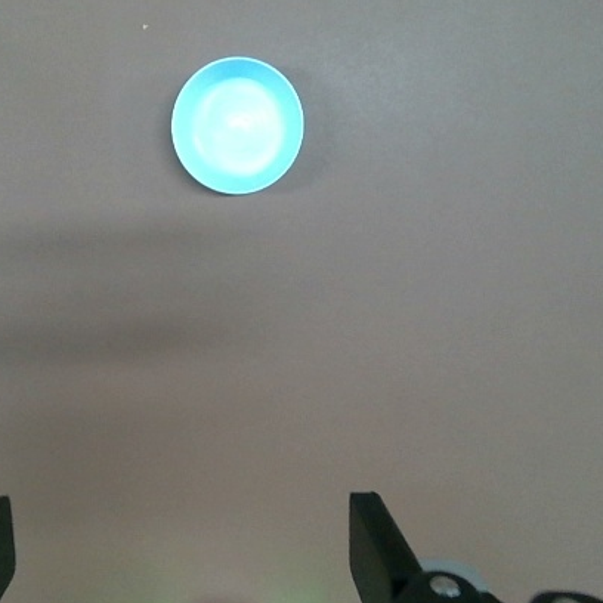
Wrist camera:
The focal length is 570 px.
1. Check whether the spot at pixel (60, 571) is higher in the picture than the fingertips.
no
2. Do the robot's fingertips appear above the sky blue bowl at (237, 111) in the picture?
no
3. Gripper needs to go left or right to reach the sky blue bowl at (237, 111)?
right
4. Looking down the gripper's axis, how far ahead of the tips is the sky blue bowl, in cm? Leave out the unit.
40.6
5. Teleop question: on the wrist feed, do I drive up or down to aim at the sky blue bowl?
up
